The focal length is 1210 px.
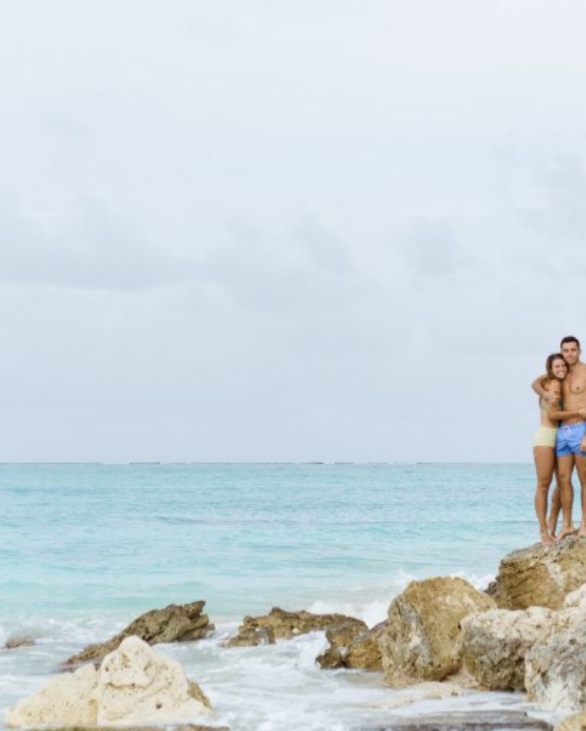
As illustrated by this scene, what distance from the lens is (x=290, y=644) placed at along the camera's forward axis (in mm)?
13212

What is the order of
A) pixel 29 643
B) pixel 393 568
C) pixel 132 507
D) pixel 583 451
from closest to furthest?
pixel 583 451, pixel 29 643, pixel 393 568, pixel 132 507

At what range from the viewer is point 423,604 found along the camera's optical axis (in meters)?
10.6

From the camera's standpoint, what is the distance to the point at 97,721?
28.9ft

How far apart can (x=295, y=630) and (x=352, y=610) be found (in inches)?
159

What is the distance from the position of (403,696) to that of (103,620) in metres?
9.13

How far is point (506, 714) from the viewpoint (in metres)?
8.50

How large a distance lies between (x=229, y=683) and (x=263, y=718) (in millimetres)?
1958

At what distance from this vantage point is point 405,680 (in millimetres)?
10433

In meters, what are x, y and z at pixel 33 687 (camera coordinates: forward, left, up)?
(11.38, 2.39, -2.98)

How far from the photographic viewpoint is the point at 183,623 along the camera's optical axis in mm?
14359

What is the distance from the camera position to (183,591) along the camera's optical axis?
21.3 metres

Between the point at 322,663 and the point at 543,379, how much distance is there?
139 inches

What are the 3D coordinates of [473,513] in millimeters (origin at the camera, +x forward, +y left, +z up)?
(48527, -7256, -5938)

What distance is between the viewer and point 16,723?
9159mm

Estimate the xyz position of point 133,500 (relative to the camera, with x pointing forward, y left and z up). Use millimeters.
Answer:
(57864, 7507, -6377)

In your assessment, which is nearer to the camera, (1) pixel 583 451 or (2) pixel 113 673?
(2) pixel 113 673

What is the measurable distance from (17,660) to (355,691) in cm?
494

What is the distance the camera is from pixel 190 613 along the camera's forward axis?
14582 mm

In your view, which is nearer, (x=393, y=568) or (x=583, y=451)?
(x=583, y=451)

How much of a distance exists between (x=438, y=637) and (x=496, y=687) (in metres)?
0.82

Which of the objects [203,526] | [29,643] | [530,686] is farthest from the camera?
[203,526]
